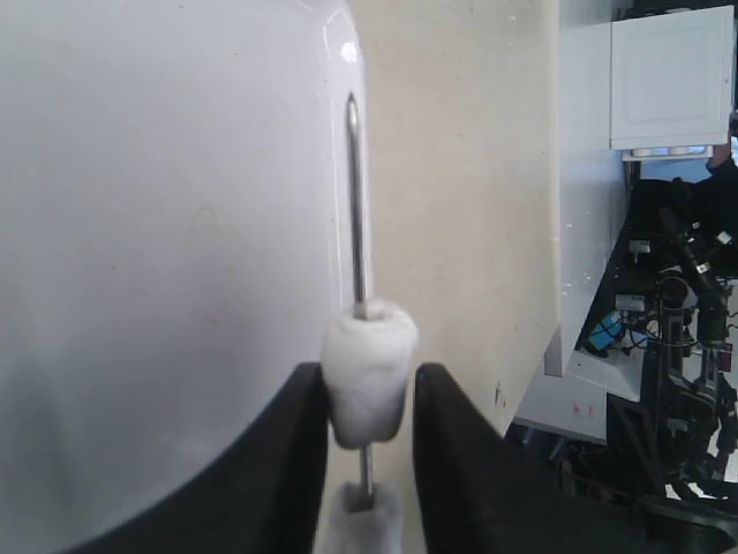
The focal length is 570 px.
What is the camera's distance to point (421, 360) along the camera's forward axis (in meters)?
0.364

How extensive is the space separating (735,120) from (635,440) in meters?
0.866

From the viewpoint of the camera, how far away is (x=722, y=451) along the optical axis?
1.803 m

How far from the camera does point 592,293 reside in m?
1.127

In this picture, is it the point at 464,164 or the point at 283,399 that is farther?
the point at 464,164

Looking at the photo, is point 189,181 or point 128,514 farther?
point 189,181

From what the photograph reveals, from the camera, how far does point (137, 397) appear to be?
16.5 centimetres

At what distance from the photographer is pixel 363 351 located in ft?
0.351

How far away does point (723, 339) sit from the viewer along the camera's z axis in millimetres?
1384

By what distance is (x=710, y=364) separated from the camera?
1432mm

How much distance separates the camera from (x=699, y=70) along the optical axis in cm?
131.6

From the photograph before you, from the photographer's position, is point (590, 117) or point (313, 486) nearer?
point (313, 486)

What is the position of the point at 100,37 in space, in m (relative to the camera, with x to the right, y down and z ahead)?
(-0.072, -0.058, 0.155)

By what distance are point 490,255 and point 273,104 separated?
327 millimetres

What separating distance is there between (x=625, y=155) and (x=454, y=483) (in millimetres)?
1561

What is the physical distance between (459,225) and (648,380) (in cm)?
141.9

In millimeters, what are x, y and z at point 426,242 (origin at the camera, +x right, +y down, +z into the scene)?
(39, -5, 372)

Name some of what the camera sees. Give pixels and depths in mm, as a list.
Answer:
- tray (174, 231): 177 mm
